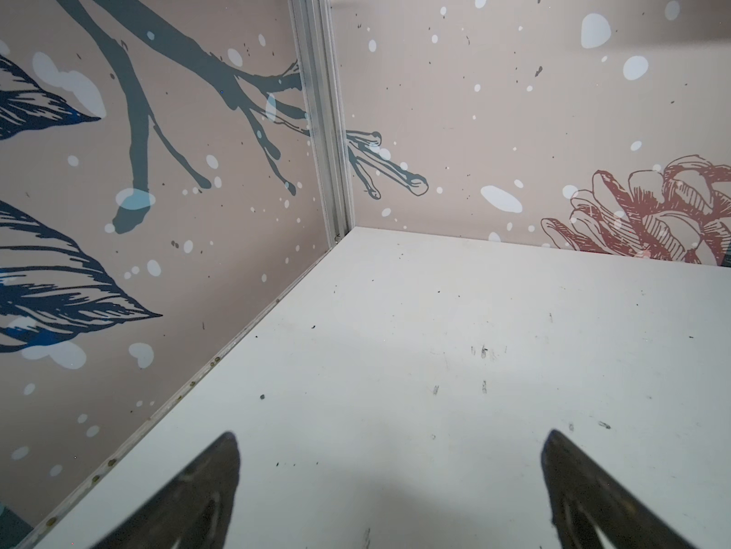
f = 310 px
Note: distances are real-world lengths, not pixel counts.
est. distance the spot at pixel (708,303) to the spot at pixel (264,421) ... 44.3 centimetres
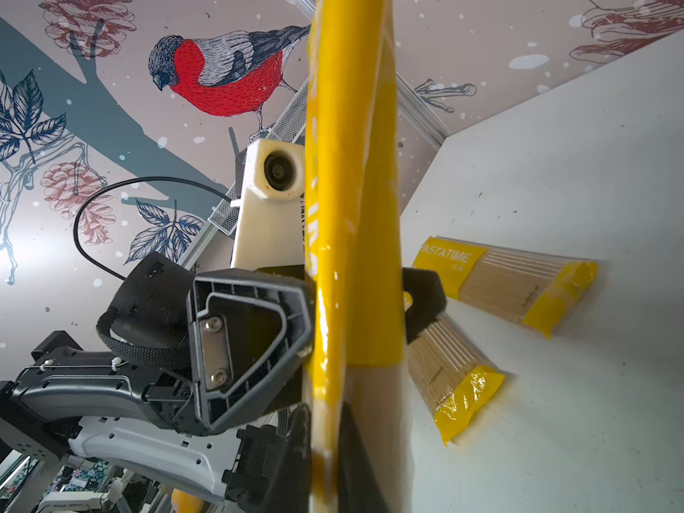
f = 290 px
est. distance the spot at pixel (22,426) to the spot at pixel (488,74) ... 89.0 centimetres
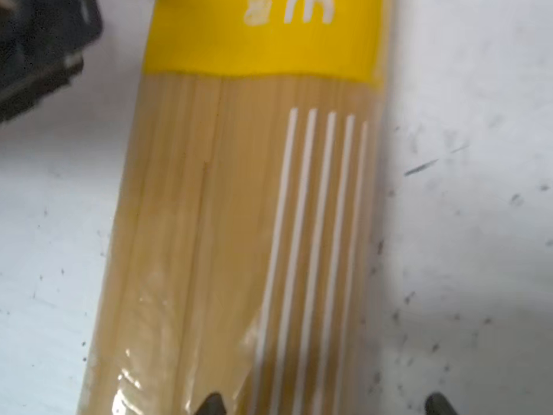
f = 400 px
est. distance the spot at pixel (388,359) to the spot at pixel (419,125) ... 7.4 centimetres
